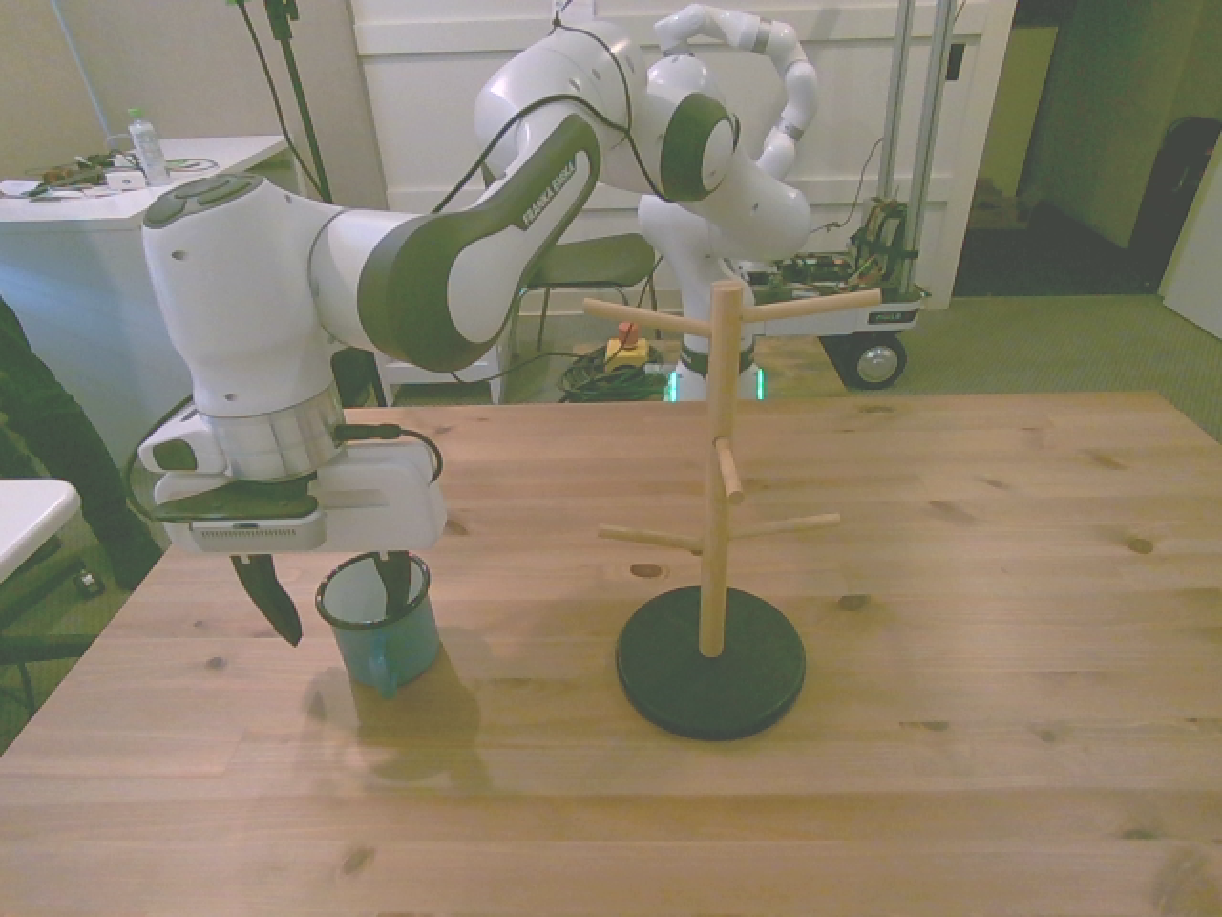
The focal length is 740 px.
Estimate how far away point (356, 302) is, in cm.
46.3
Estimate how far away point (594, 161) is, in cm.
58.2
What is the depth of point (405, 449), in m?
0.51
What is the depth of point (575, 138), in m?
0.55
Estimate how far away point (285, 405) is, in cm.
46.9
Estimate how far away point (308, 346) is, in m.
0.47
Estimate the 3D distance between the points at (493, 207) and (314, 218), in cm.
11.6
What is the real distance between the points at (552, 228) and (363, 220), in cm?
13.2
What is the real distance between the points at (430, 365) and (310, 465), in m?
0.10
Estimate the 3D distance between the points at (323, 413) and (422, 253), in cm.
12.9
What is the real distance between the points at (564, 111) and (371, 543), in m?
0.36
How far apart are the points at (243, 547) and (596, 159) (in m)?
0.40
